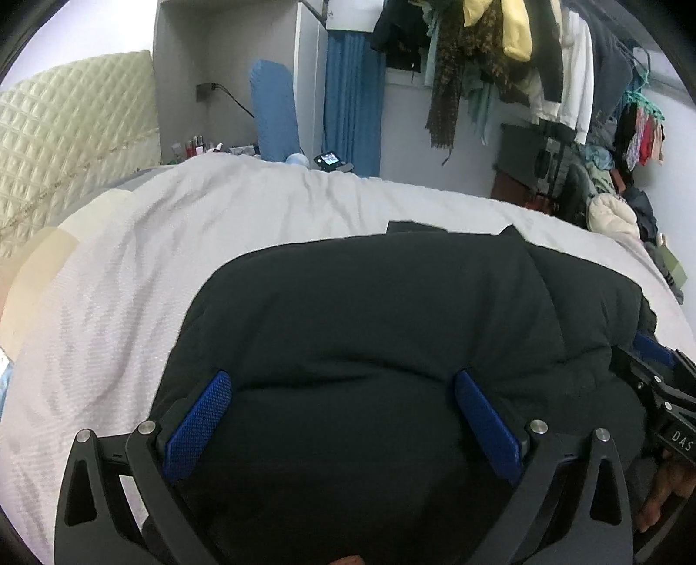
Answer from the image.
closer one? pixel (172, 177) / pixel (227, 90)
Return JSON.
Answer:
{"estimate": "pixel (172, 177)"}
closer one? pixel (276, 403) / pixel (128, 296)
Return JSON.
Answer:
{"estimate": "pixel (276, 403)"}
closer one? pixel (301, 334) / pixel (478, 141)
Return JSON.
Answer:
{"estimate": "pixel (301, 334)"}
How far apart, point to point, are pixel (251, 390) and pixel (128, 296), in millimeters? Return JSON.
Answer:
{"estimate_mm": 268}
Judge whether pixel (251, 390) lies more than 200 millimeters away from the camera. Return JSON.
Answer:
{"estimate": false}
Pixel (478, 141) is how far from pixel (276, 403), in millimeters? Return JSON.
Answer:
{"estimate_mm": 2239}
